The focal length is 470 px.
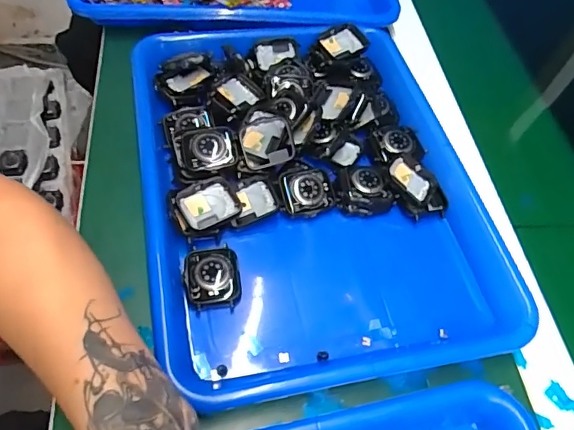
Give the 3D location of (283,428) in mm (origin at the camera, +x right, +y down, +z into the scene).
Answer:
(-2, 119, 264)

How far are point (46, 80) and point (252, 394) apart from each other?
747 mm

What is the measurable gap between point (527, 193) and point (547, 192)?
0.04m

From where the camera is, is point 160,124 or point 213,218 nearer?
point 213,218

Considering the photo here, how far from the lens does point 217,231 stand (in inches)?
13.60

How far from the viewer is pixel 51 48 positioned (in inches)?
53.30

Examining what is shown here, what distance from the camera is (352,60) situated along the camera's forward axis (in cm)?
44.6

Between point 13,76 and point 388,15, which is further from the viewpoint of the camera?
point 13,76

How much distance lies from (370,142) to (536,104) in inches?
26.31

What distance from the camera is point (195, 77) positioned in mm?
413

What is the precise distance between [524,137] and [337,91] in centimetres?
71.5

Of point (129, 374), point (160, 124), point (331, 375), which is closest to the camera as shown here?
point (129, 374)

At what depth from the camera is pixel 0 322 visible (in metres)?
0.27

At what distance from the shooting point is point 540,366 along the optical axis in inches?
13.02

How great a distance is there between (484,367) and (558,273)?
897 millimetres

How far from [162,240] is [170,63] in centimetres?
17.1

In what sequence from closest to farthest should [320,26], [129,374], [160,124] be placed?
[129,374] → [160,124] → [320,26]

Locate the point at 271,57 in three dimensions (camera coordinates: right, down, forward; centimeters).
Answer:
(-1.5, -14.9, 45.0)

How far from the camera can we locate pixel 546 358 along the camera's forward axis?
33.5 cm

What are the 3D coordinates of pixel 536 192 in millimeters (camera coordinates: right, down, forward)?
(535, -47, 1048)

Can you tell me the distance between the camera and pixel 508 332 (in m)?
0.31

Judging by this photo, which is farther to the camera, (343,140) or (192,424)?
(343,140)

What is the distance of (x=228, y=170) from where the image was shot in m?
0.37
